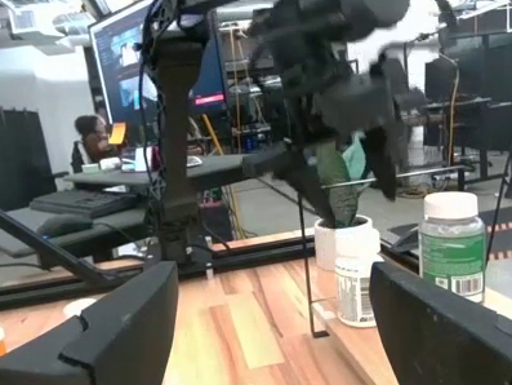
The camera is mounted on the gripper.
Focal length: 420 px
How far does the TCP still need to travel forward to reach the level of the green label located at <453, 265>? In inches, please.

Something like 9.7in.

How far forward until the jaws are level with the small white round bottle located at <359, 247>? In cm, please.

Roughly 27.0cm ahead of the tips.

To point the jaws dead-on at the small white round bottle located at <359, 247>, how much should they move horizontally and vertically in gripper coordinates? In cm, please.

Shift 10.5cm to the right and 12.6cm down.

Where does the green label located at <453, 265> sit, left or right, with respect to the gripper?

Going by the photo, right.

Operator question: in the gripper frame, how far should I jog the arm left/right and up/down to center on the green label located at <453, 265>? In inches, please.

Shift 7.4in to the right and 5.3in down.

